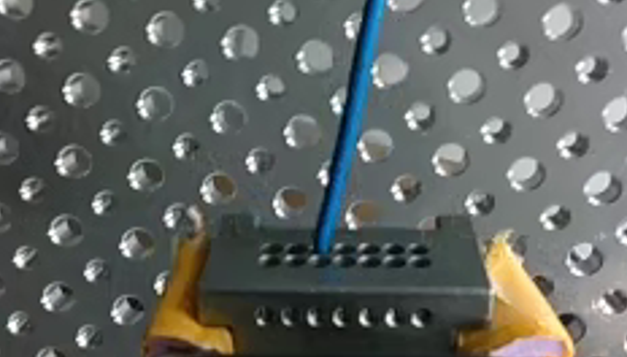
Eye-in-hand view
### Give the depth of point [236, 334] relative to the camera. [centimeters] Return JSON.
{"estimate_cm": 11.7}

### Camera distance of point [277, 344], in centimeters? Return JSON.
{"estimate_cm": 11.7}

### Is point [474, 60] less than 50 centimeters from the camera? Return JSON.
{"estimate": true}

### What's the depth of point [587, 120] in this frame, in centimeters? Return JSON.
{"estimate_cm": 20.8}

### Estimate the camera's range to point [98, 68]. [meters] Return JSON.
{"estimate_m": 0.216}

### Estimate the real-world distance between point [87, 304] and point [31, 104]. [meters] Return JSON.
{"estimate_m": 0.058}

